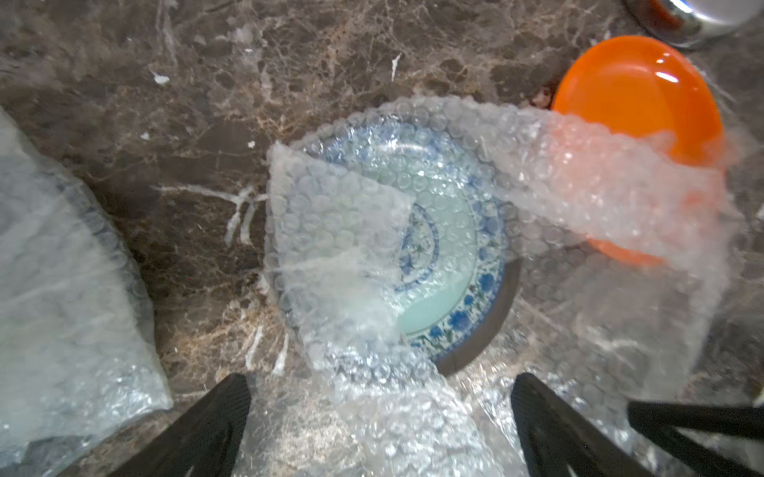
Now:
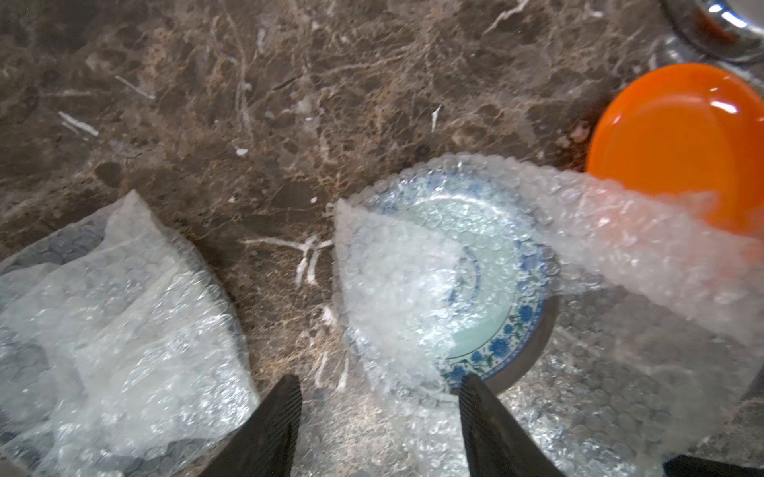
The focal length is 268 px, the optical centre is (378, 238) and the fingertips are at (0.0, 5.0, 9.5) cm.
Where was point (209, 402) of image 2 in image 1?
[88, 384]
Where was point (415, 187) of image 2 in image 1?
[365, 136]
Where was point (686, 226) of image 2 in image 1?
[649, 155]
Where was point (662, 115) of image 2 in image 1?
[615, 81]
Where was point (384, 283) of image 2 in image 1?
[328, 243]
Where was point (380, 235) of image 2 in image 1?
[325, 187]
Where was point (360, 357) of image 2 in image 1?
[299, 332]
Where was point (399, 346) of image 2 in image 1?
[347, 319]
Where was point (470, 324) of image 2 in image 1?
[428, 292]
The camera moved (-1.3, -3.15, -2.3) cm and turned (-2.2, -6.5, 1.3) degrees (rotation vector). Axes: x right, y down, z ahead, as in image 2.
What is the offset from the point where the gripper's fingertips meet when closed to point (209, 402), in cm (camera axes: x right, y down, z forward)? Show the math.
Match in image 1: (88, 384)
Lens distortion: small
Corrected for the turn = (88, 384) rotated by (2.2, 6.5, -1.3) degrees = (154, 362)
Disparity in x = 154 - 209 = -55 px
Pixels from centre = 154 - 378 = -224 px
Depth = (focal length * move right - pixels from centre * move ahead) / disparity = (268 * (-1.3) - (-224) * (-2.3)) / (-55) = (-348.4 - 515.2) / (-55) = -863.6 / (-55) = 15.7 cm
Right of the camera: about -9.9 cm
Down from the camera: about 9.0 cm
From the fingertips = (right, down, depth) - fingertips = (-9.9, 9.0, 15.7) - (0.0, 5.0, 9.5) = (-9.9, 4.0, 6.2) cm
Between the fingers? no
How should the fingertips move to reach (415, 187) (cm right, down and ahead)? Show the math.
Match in image 1: (365, 136)
Lens distortion: small
Corrected for the turn = (365, 136) rotated by (2.2, 6.5, -1.3) degrees = (393, 124)
Disparity in y = 124 - 187 = -63 px
Pixels from centre = 124 - 238 = -114 px
Depth = (focal length * move down - pixels from centre * move ahead) / disparity = (268 * (-3.15) - (-114) * (-2.3)) / (-63) = (-844.2 - 262.2) / (-63) = -1106.4 / (-63) = 17.6 cm
Right of the camera: about 2.4 cm
Down from the camera: about -3.1 cm
From the fingertips = (right, down, depth) - fingertips = (2.4, -3.1, 17.6) - (0.0, 5.0, 9.5) = (2.4, -8.1, 8.1) cm
Between the fingers? no
